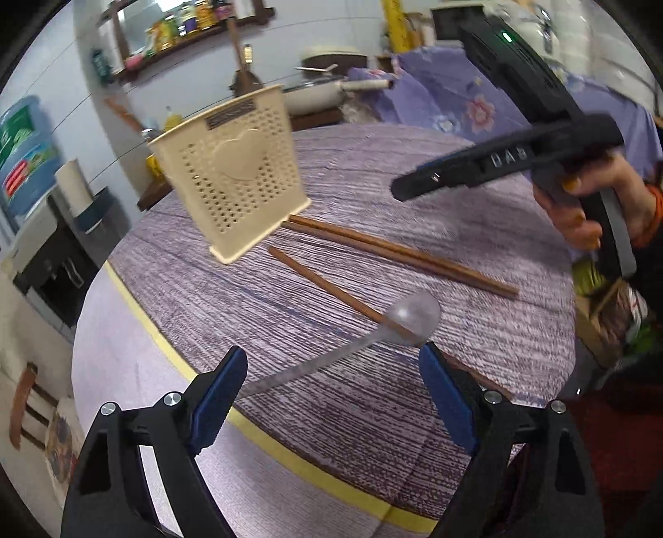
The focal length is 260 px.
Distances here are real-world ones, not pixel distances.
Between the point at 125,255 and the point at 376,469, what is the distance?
505mm

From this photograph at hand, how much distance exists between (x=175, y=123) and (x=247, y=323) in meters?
1.149

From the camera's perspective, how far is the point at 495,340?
142 millimetres

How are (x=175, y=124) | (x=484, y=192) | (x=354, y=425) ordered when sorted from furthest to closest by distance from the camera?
1. (x=175, y=124)
2. (x=484, y=192)
3. (x=354, y=425)

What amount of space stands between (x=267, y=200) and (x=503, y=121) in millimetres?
847

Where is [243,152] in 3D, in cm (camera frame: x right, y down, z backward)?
(-8.5, -12.0, -21.1)

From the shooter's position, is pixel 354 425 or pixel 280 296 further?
pixel 280 296

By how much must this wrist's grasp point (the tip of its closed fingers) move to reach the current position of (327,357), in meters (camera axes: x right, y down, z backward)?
(-0.003, 0.018, -0.034)

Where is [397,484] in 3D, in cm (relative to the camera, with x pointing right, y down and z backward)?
(3.5, 11.1, -9.9)

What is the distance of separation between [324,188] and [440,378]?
296 mm

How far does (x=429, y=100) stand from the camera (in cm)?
83.6

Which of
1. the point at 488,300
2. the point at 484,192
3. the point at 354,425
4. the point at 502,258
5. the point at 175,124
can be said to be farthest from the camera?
the point at 175,124

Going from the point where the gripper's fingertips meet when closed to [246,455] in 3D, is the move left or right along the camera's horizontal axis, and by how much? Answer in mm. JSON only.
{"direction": "left", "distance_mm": 53}

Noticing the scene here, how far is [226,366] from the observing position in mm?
93

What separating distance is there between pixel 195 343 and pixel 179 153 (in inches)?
6.49

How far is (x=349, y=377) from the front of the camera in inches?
5.95

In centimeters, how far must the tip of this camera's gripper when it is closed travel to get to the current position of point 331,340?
4.3

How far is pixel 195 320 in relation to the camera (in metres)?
0.213

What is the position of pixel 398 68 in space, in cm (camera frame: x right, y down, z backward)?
(31.8, -101.0, -87.8)

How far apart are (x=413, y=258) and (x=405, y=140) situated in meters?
0.328

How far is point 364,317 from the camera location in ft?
0.591

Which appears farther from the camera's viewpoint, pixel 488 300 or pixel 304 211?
pixel 304 211

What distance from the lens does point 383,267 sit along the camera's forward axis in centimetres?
21.0

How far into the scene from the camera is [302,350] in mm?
172

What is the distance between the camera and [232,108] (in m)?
0.179

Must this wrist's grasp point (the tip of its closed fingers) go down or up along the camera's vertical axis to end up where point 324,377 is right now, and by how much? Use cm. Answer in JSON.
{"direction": "down", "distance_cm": 2.9}

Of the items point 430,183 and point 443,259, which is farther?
point 443,259
